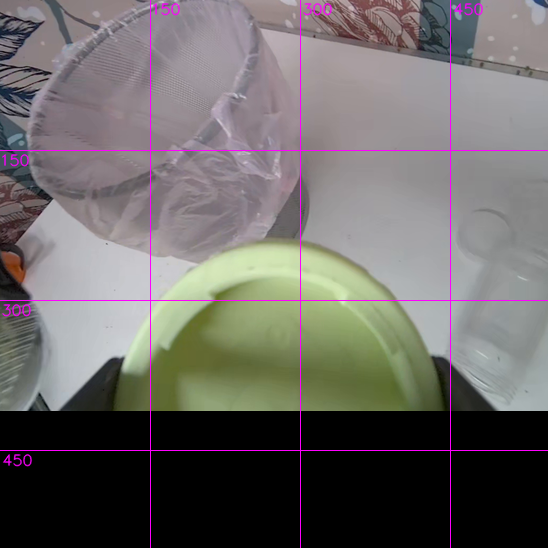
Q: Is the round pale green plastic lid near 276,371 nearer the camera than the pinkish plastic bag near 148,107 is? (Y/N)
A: Y
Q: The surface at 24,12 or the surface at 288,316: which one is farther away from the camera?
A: The surface at 24,12
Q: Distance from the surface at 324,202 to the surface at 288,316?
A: 16.7 inches
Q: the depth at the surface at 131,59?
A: 16.0 inches
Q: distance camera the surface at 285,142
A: 11.3 inches
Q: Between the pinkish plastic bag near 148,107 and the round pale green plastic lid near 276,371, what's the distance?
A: 16.1 inches
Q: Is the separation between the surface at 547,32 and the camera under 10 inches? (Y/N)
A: N
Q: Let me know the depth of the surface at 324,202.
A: 20.1 inches
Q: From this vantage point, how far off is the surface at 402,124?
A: 20.6 inches
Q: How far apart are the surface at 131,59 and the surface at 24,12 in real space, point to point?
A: 15.3 inches
